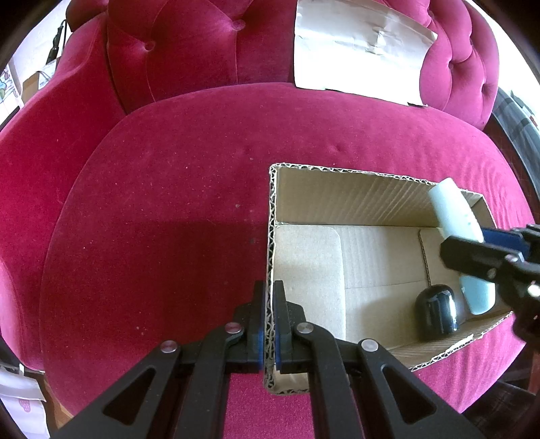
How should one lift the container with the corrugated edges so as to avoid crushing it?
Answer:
Support it gently from underneath.
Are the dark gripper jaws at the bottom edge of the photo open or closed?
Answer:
The jaws are slightly open, with a narrow gap between them.
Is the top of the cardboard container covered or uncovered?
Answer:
The top is uncovered, so its interior is visible.
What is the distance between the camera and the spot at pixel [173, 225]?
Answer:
22 cm
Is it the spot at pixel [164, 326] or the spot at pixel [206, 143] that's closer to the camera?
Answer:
The spot at pixel [164, 326]
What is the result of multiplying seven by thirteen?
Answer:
Ninety-one
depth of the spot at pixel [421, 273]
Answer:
17 cm
